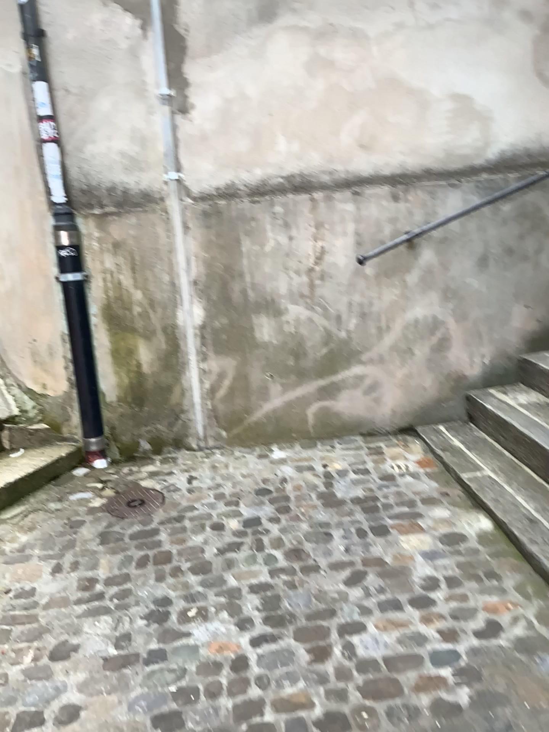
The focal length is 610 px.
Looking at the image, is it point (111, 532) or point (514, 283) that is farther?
point (514, 283)

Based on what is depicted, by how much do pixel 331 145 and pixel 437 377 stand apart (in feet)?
4.39

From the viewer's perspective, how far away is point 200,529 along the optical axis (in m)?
2.47

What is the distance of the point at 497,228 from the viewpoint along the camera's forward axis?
10.4ft

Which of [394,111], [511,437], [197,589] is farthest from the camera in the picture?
[394,111]

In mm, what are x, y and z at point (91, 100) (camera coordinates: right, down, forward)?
(-892, -1266, 2992)

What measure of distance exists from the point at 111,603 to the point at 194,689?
19.8 inches

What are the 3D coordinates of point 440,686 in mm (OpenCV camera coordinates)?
(459, 902, 1674)

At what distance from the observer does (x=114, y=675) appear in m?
1.80

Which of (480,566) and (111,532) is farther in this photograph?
(111,532)

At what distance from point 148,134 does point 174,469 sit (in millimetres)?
1664

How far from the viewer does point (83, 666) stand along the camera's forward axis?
184 cm

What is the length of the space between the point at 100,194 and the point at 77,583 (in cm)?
185

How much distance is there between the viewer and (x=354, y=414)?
10.8 feet

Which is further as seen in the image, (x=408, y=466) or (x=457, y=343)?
(x=457, y=343)

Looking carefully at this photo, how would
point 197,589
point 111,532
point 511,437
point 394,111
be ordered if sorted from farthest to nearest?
1. point 394,111
2. point 511,437
3. point 111,532
4. point 197,589

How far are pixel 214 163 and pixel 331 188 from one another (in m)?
0.61

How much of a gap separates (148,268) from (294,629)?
190 cm

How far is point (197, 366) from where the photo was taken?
319cm

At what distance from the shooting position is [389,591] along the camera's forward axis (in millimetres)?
2051

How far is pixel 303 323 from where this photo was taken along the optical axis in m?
3.20

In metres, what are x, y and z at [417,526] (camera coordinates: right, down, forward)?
(0.57, 0.66, 2.40)

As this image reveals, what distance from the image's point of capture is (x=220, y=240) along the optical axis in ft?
10.2
